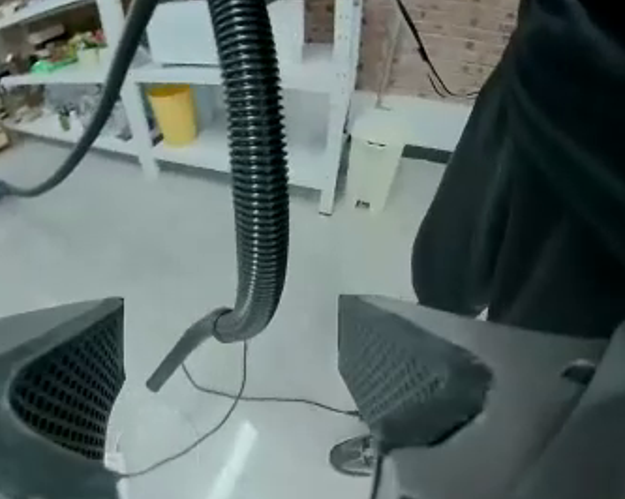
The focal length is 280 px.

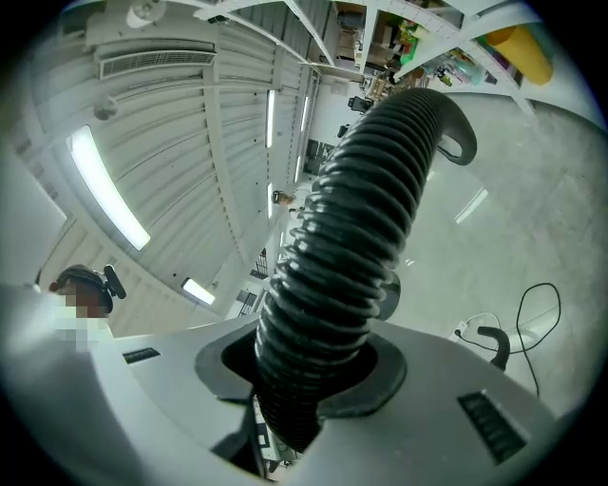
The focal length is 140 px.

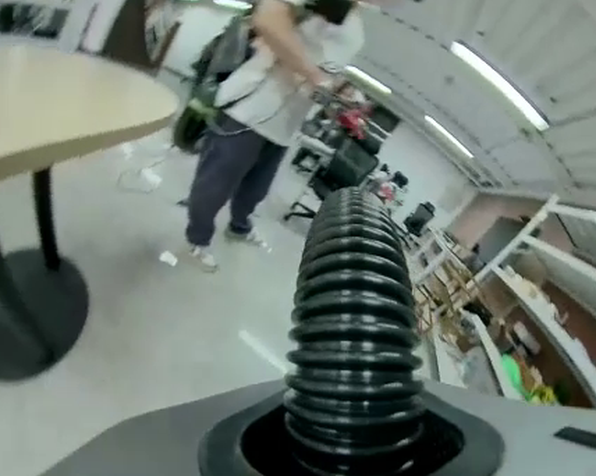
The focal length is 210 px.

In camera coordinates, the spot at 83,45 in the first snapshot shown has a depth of 102.8 cm.
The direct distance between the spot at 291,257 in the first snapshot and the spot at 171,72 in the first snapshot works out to 92.4 cm.
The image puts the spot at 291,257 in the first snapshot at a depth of 115.4 cm.
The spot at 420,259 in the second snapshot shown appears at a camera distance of 106.2 cm.
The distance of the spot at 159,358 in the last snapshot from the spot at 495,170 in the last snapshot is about 605.2 cm.
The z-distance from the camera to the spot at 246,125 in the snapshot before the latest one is 244.6 cm.
